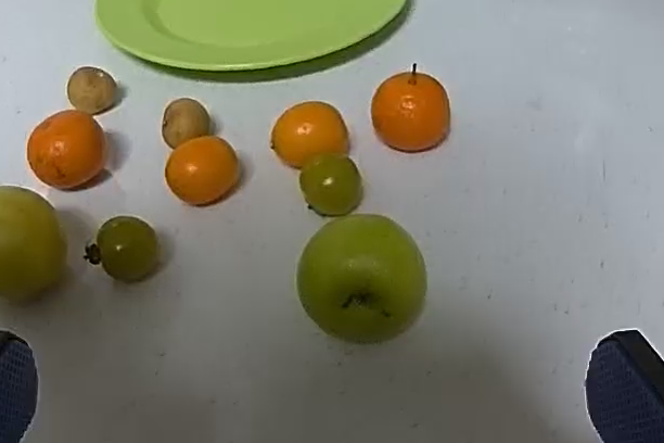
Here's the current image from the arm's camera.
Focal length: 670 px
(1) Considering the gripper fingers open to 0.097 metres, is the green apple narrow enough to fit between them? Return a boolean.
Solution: true
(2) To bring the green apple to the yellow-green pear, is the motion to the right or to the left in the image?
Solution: left
